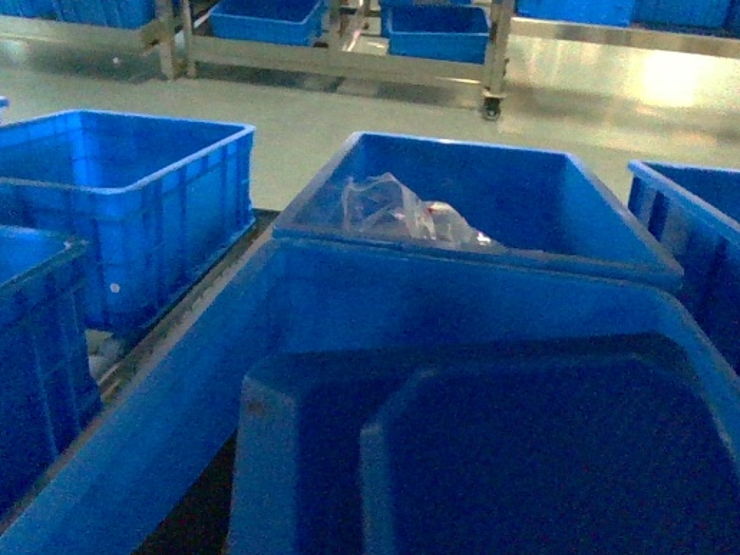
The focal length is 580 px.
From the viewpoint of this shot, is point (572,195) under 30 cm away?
Nope
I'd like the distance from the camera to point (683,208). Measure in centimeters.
About 69.0 cm from the camera.
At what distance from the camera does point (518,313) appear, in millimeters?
Roughly 474 mm.
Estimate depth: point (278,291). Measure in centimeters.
47.4 cm from the camera.
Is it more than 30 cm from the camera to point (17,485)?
Yep
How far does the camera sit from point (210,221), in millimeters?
805 mm.
